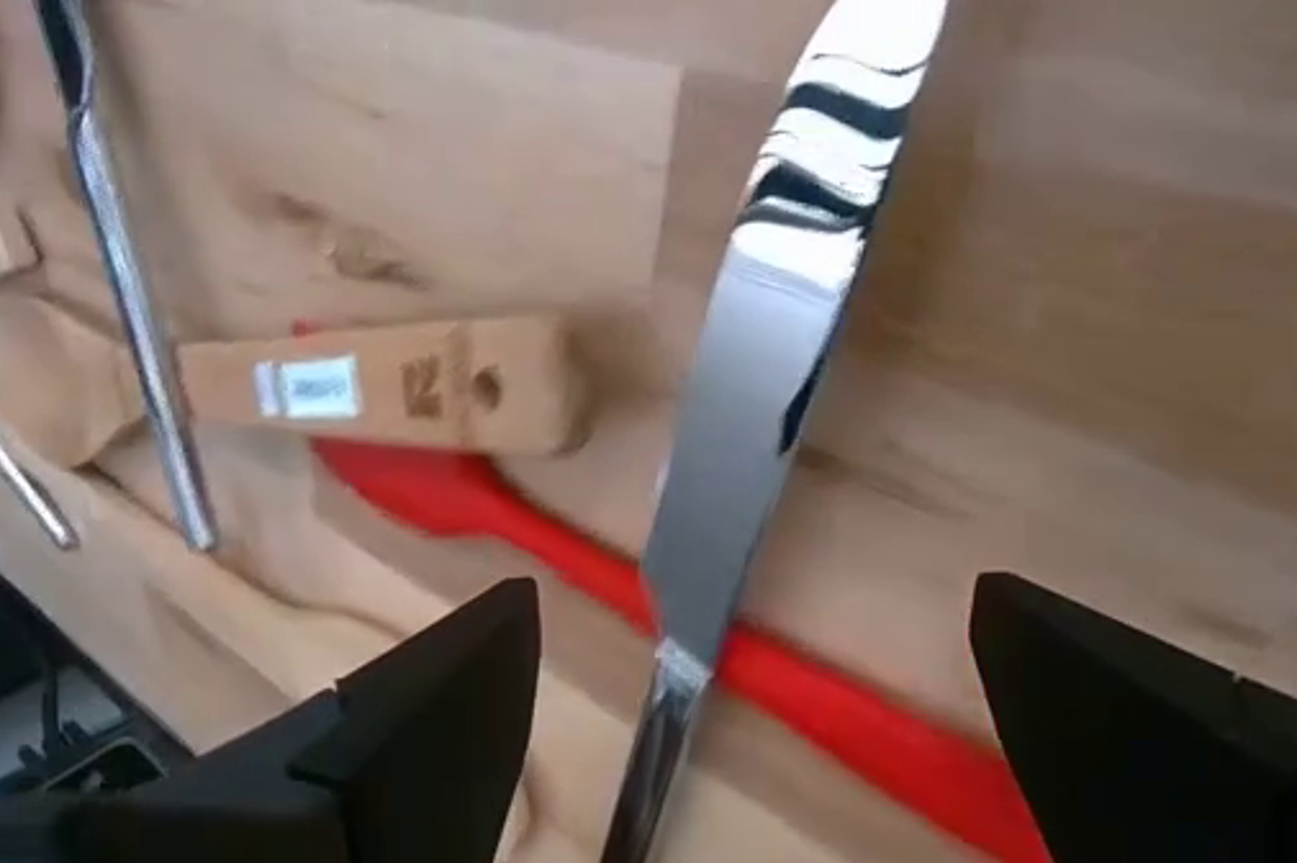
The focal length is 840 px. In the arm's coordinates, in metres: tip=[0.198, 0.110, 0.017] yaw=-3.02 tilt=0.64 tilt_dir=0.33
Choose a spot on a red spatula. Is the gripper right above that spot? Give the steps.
Red spatula: at (853, 720)
Where the gripper would land: (875, 507)
Error right in the picture ≈ 0.002 m
Error up in the picture ≈ -0.041 m
Picture right, in the arm's axes = (cos(yaw), sin(yaw)) = (cos(-3.02), sin(-3.02)) = (-0.993, -0.121)
Picture up, in the arm's axes = (-sin(yaw), cos(yaw)) = (0.121, -0.993)
Move = error right × picture right + error up × picture up = 0.002 × (-0.993, -0.121) + (-0.041) × (0.121, -0.993) = (-0.007, 0.040) m
Target = tip + move = (0.198, 0.110) + (-0.007, 0.040) = (0.191, 0.150) m
Length of the move = √((-0.007)² + 0.040²) = 0.041 m
Lined up (within 0.02 m)? 0.041 ≥ 0.02, so no
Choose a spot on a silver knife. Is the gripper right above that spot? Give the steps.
Silver knife: at (728, 440)
Where the gripper would land: (875, 507)
Error right in the picture ≈ -0.021 m
Error up in the picture ≈ 0.011 m
Picture right, in the arm's axes = (cos(yaw), sin(yaw)) = (cos(-3.02), sin(-3.02)) = (-0.993, -0.121)
Picture up, in the arm's axes = (-sin(yaw), cos(yaw)) = (0.121, -0.993)
Move = error right × picture right + error up × picture up = -0.021 × (-0.993, -0.121) + 0.011 × (0.121, -0.993) = (0.022, -0.008) m
Target = tip + move = (0.198, 0.110) + (0.022, -0.008) = (0.220, 0.102) m
Length of the move = √(0.022² + (-0.008)²) = 0.023 m
Lined up (within 0.02 m)? 0.023 ≥ 0.02, so no
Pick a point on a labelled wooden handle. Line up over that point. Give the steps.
Labelled wooden handle: at (391, 386)
Where the gripper would land: (875, 507)
Error right in the picture ≈ -0.097 m
Error up in the picture ≈ 0.003 m
Picture right, in the arm's axes = (cos(yaw), sin(yaw)) = (cos(-3.02), sin(-3.02)) = (-0.993, -0.121)
Picture up, in the arm's axes = (-sin(yaw), cos(yaw)) = (0.121, -0.993)
Move = error right × picture right + error up × picture up = -0.097 × (-0.993, -0.121) + 0.003 × (0.121, -0.993) = (0.097, 0.009) m
Target = tip + move = (0.198, 0.110) + (0.097, 0.009) = (0.295, 0.119) m
Length of the move = √(0.097² + 0.009²) = 0.097 m
Lined up already (within 0.02 m)? 0.097 ≥ 0.02, so no
